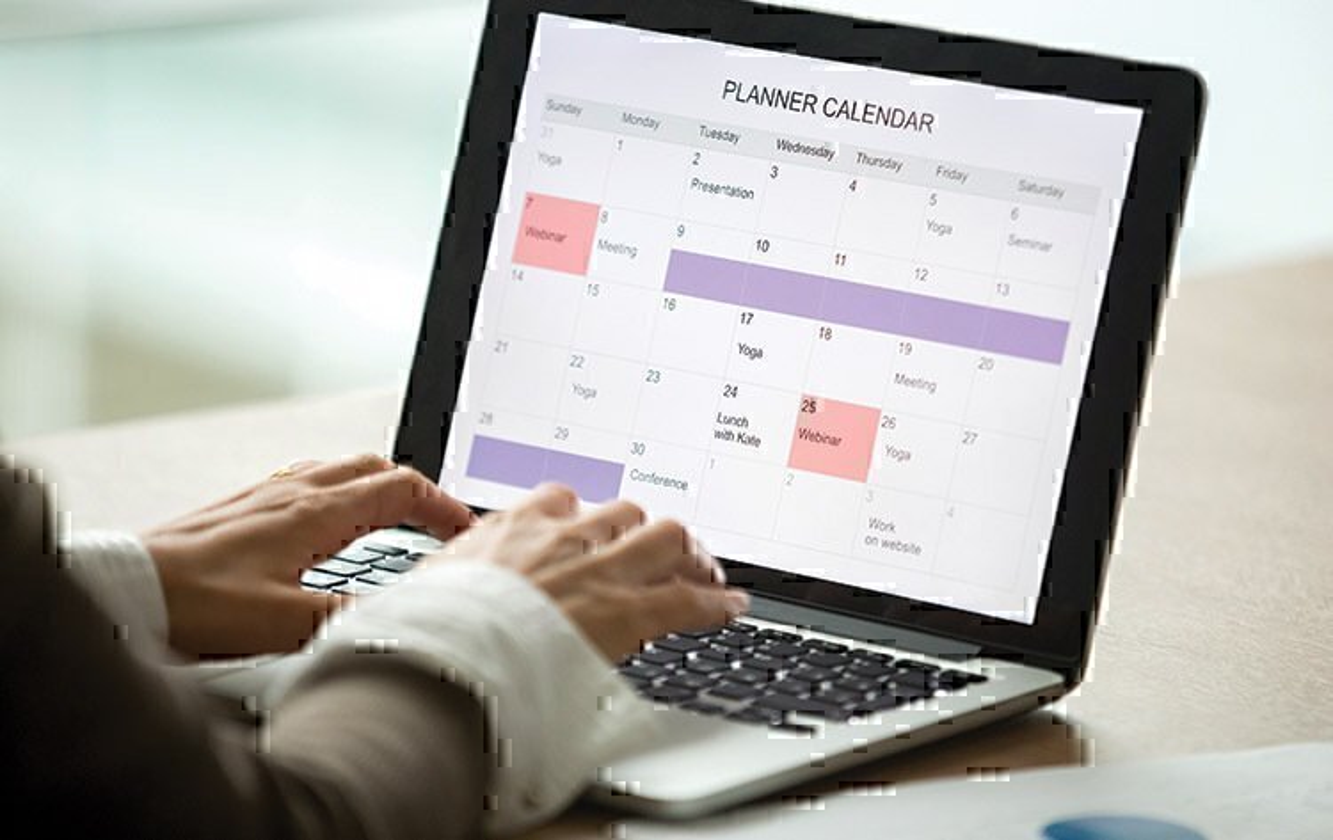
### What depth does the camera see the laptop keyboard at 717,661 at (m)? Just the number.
1.26

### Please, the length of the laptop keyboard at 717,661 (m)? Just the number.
0.26

